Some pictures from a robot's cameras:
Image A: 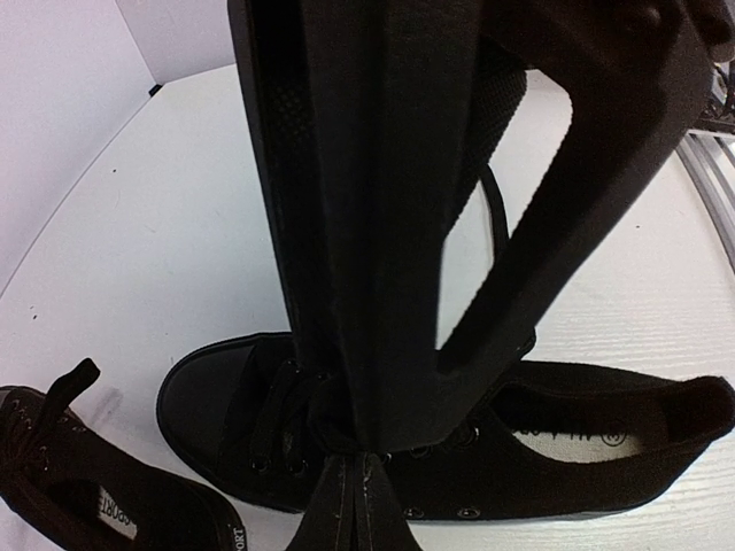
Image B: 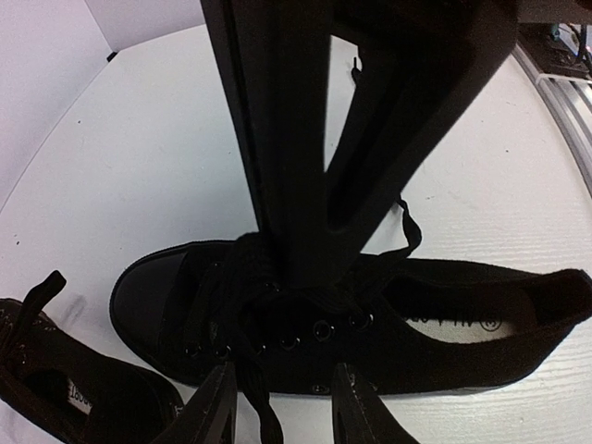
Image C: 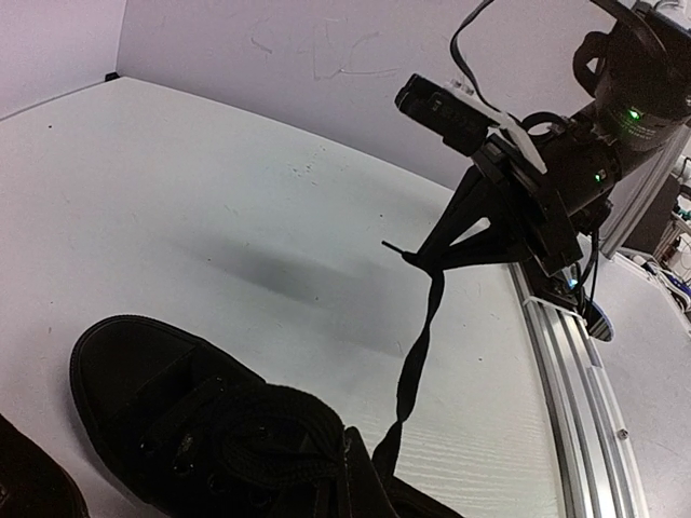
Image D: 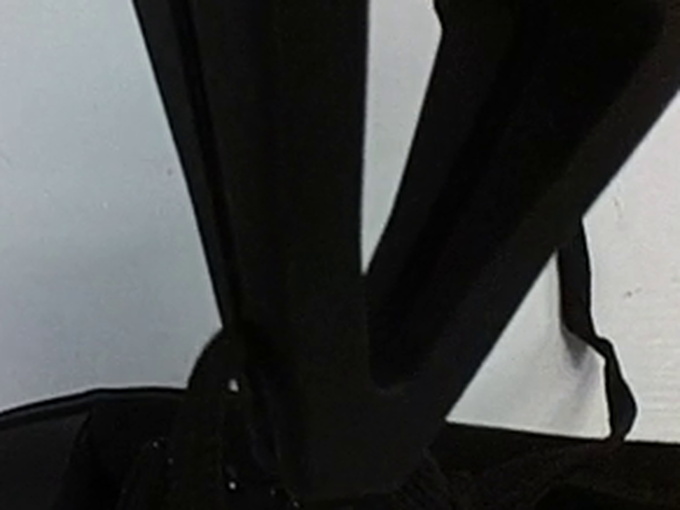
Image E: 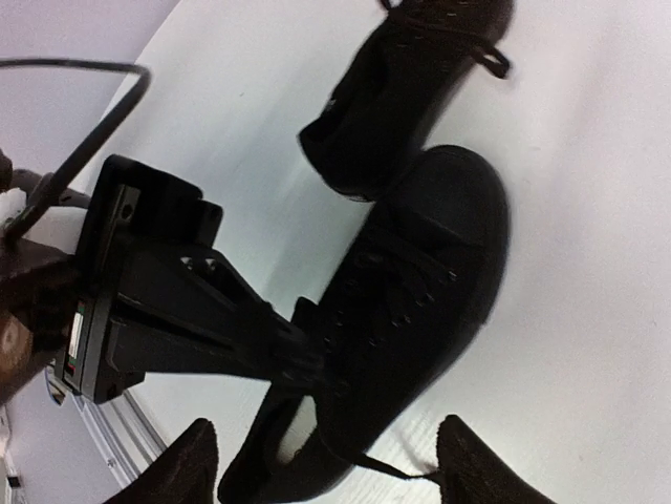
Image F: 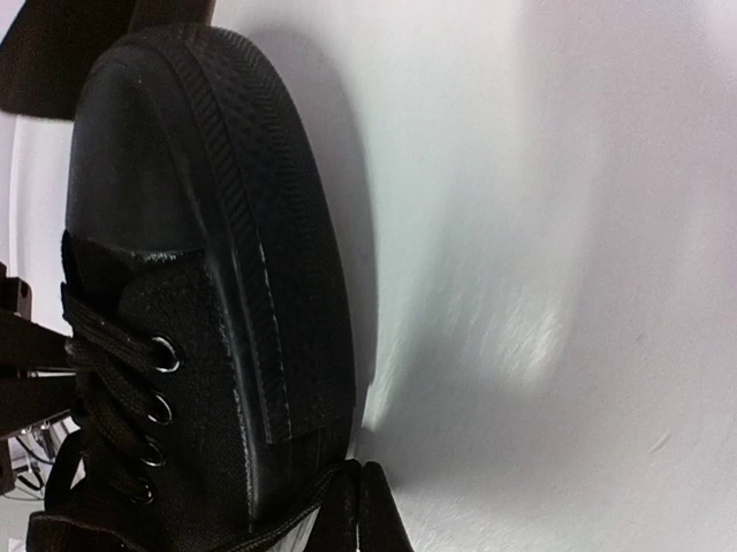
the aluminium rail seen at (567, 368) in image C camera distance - 12 inches
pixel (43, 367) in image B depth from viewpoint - 5 inches
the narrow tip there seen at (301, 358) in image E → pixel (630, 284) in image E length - 8 inches
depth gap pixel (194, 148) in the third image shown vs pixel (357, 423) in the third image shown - 8 inches
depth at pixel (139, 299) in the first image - 11 inches
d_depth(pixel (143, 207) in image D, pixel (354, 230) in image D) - 8 inches
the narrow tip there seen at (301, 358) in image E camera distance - 5 inches
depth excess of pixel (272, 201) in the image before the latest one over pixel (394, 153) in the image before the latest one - 3 inches
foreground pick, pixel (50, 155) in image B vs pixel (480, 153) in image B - Pixel (480, 153) in image B
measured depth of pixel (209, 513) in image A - 6 inches
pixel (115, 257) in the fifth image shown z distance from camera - 5 inches
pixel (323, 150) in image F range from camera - 4 inches
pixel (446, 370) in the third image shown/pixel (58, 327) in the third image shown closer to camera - Pixel (58, 327) in the third image shown
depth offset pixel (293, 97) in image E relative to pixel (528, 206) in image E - 4 inches
